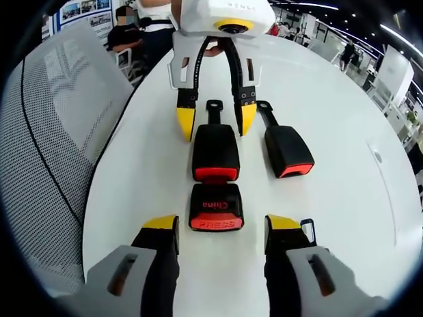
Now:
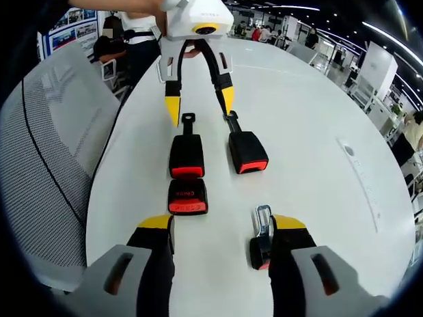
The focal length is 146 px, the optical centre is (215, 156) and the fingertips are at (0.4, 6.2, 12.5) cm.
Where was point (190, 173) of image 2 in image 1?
[221, 176]
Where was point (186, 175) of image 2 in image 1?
[215, 178]
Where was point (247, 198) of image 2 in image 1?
[287, 208]
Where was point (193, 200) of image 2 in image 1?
[226, 215]
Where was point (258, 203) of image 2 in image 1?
[301, 217]
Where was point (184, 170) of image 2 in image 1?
[213, 171]
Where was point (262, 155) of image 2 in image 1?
[307, 157]
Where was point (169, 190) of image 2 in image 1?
[192, 198]
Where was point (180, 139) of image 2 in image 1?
[205, 130]
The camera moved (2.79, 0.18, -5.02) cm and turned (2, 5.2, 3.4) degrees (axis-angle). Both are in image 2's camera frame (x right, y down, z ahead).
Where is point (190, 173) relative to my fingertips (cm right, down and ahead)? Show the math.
Same point in image 1: (221, 176)
Lens distortion: small
Without the rotation = (221, 176) rotated by (-2, -5.2, -3.4) degrees = (209, 181)
Parallax in x = 209 - 190 = 19 px
Pixels from centre = 209 - 215 = -6 px
Depth = (focal length × move right - pixels from centre × move ahead) / parallax = (146 × 2.79 - (-6) × (-5.02)) / 19 = (407.34 - 30.12) / 19 = 377.22 / 19 = 19.9 cm
Right of the camera = (x - centre x) × depth / focal length = (190 - 215) × 19.9 / 146 = -3.4 cm
Down from the camera = (y - centre y) × depth / focal length = (173 - 156) × 19.9 / 146 = 2.3 cm
From the fingertips = (right, down, depth) - fingertips = (-3.4, 2.3, 19.9) - (0.4, 6.2, 12.5) = (-3.8, -3.9, 7.4) cm
Would the fingertips close on that exact spot? no
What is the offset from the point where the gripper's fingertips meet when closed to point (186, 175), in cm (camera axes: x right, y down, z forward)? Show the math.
Same point in image 1: (215, 178)
Lens distortion: small
Without the rotation = (215, 178) rotated by (-2, -5.2, -3.4) degrees = (203, 184)
Parallax in x = 203 - 186 = 17 px
Pixels from centre = 203 - 215 = -12 px
Depth = (focal length × move right - pixels from centre × move ahead) / parallax = (146 × 2.79 - (-12) × (-5.02)) / 17 = (407.34 - 60.24) / 17 = 347.1 / 17 = 20.4 cm
Right of the camera ≈ -4.2 cm
Down from the camera ≈ 2.8 cm
From the fingertips = (right, down, depth) - fingertips = (-4.2, 2.8, 20.4) - (0.4, 6.2, 12.5) = (-4.6, -3.4, 7.9) cm
Would the fingertips close on that exact spot? no
